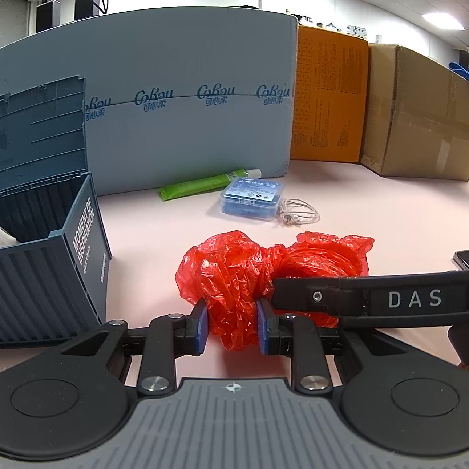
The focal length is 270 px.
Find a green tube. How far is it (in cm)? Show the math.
Pixel: (206, 184)
Endpoints: (159, 196), (261, 172)
Span in pixels = √((261 − 159)² + (196 − 172)²) = 105 px
Actual span ≈ 16.0 cm
Depth = focal length × actual span / span in pixels = 270 × 16.0 / 105 = 41.1 cm
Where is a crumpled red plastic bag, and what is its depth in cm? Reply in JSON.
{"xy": [235, 273], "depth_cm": 14.4}
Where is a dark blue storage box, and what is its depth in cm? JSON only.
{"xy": [28, 266], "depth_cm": 12.7}
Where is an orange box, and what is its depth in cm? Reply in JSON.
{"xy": [330, 98], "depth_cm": 46.9}
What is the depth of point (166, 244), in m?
0.282
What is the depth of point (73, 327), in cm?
16.2
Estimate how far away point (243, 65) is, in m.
0.328
